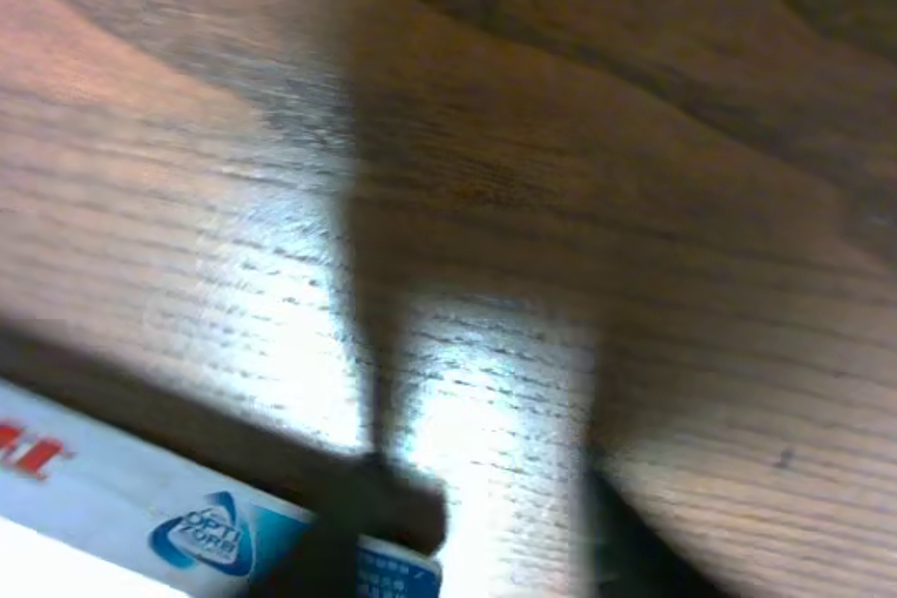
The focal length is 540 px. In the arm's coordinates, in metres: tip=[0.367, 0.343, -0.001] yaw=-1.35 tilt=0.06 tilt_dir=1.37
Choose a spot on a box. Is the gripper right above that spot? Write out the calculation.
Box: pixel (80, 482)
Where the gripper would land: (457, 479)
Error right in the image ≈ -0.062 m
Error up in the image ≈ 0.005 m
Image right, in the arm's axes = (cos(yaw), sin(yaw)) = (cos(-1.35), sin(-1.35)) = (0.219, -0.976)
Image up, in the arm's axes = (-sin(yaw), cos(yaw)) = (0.976, 0.219)
Move = error right × image right + error up × image up = -0.062 × (0.219, -0.976) + 0.005 × (0.976, 0.219) = (-0.009, 0.062) m
New position = tip + move = (0.367, 0.343) + (-0.009, 0.062) = (0.358, 0.405) m
Length of the move = √((-0.009)² + 0.062²) = 0.063 m
Lined up (within 0.02 m)? 0.063 ≥ 0.02, so no
